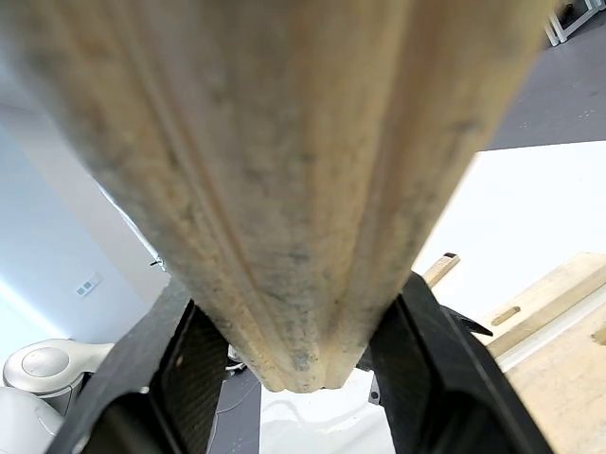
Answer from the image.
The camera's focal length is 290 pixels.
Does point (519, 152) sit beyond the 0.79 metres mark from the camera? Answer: No.
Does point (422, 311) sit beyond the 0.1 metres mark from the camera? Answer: No.
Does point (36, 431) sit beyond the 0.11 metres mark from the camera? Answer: Yes.
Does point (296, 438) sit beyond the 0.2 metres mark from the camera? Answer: Yes.
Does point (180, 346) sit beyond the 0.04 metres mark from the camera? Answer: Yes.
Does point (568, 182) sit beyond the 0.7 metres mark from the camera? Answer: No.
